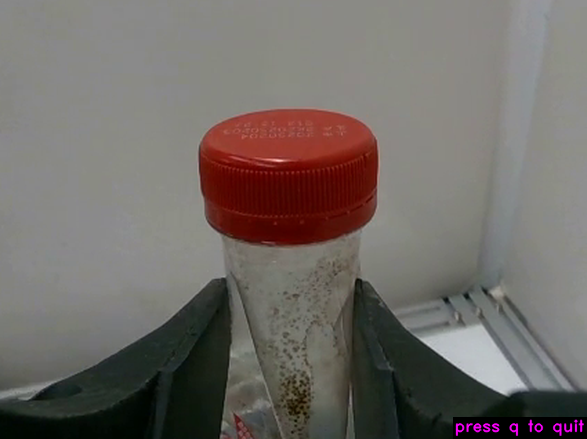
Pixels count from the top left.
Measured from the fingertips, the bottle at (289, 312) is 2.7 cm away.
